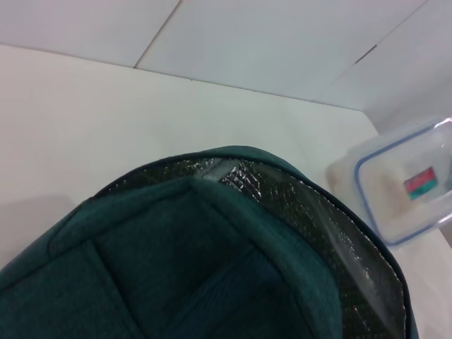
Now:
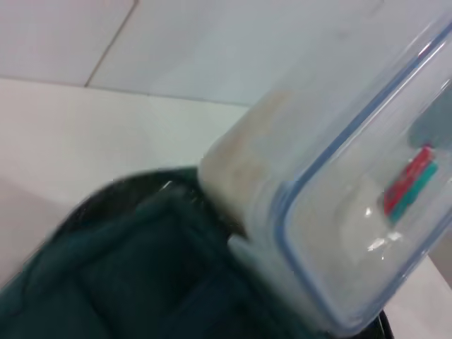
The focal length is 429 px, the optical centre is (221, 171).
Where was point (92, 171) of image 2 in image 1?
[131, 145]
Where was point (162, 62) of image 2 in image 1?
[201, 46]
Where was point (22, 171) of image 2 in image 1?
[68, 140]
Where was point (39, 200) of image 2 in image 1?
[83, 168]
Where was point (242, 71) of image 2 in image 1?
[278, 59]
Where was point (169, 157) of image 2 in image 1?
[202, 138]
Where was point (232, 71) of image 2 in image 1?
[268, 59]
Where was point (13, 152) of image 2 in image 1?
[61, 122]
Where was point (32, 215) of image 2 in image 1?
[76, 180]
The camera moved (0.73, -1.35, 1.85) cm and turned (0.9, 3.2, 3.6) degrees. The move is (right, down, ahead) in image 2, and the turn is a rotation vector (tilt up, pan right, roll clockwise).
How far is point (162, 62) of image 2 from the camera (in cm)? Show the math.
Match in image 1: (201, 46)
Lens distortion: small
Corrected for the turn = (201, 46) rotated by (-0.9, -3.2, -3.6) degrees = (169, 55)
Shift in x = 169 - 162 = 7 px, too small to triangulate
Depth ~ 52.9 cm
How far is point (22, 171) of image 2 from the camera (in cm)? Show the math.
Match in image 1: (68, 140)
Lens distortion: small
Corrected for the turn = (68, 140) rotated by (-0.9, -3.2, -3.6) degrees = (39, 157)
Shift in x = 39 - 22 = 17 px
Pixels from centre = 39 - 221 = -182 px
Depth = (focal length * move right - pixels from centre * move ahead) / shift = (429 * 0.73 - (-182) * 1.85) / 17 = (313.17 - (-336.7)) / 17 = 649.87 / 17 = 38.2 cm
